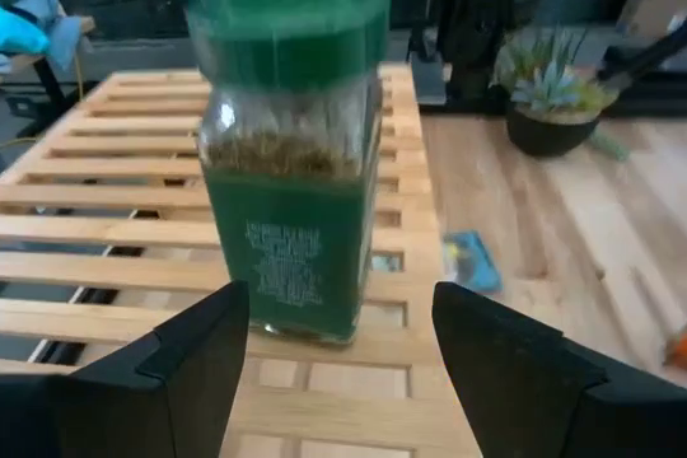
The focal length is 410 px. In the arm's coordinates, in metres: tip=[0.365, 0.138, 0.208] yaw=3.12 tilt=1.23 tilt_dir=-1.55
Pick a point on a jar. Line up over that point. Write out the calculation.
Jar: pixel (288, 180)
Where the gripper would land: (338, 393)
Error right in the picture ≈ -0.008 m
Error up in the picture ≈ 0.016 m
Picture right, in the arm's axes = (cos(yaw), sin(yaw)) = (cos(3.12), sin(3.12)) = (-1.000, 0.022)
Picture up, in the arm's axes = (-sin(yaw), cos(yaw)) = (-0.022, -1.000)
Move = error right × picture right + error up × picture up = -0.008 × (-1.000, 0.022) + 0.016 × (-0.022, -1.000) = (0.008, -0.016) m
Goal = tip + move = (0.365, 0.138) + (0.008, -0.016) = (0.373, 0.122) m
Length of the move = √(0.008² + (-0.016)²) = 0.018 m
Lined up already (within 0.02 m)? 0.018 < 0.02, so yes
